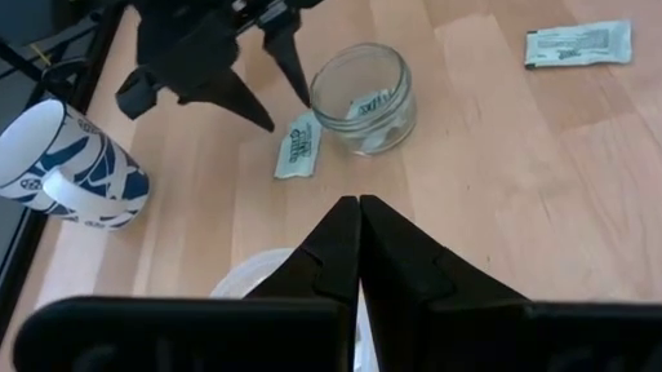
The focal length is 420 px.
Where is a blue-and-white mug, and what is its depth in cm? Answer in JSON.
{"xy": [58, 167], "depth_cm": 30.8}
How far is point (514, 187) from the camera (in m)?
0.252
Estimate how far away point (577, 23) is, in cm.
29.5
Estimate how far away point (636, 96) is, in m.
0.251
